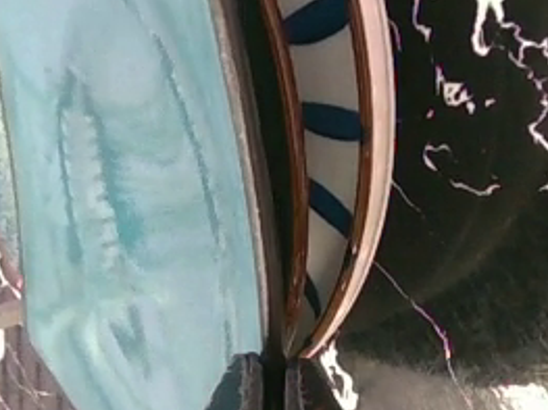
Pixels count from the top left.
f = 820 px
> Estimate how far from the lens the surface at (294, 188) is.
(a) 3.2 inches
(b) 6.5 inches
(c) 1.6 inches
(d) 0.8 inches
b
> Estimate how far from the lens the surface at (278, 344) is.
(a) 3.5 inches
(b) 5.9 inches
b
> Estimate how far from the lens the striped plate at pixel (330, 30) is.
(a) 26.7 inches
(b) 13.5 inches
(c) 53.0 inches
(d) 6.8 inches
d
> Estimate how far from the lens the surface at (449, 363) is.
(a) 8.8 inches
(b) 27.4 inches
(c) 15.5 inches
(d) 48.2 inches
a
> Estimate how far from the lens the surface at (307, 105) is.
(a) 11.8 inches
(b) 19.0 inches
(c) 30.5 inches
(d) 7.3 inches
d
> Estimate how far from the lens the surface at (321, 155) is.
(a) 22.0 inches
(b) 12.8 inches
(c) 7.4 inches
c
